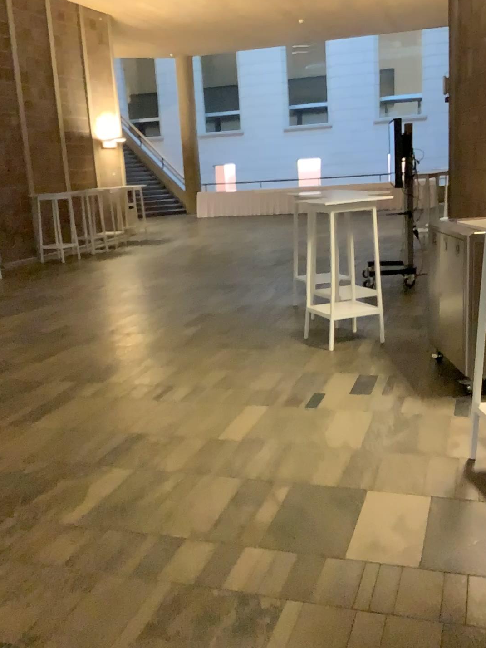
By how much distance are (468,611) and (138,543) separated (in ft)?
4.27

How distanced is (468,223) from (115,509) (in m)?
2.07

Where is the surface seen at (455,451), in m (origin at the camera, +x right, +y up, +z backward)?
(1.08, -0.65, -3.73)

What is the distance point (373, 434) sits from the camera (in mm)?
4015

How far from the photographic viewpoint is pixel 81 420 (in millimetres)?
4447

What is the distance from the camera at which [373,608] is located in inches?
98.2

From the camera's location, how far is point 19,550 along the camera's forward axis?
9.84 feet

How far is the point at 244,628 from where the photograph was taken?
241cm

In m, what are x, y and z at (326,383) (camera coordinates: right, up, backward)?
(0.56, -0.40, -4.91)

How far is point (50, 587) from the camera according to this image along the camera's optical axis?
2.72 meters

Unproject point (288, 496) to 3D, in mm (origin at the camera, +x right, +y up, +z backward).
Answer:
(208, -787, -3337)

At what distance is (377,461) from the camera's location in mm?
3657

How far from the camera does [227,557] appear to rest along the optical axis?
285 centimetres

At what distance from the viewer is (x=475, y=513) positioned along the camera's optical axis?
121 inches
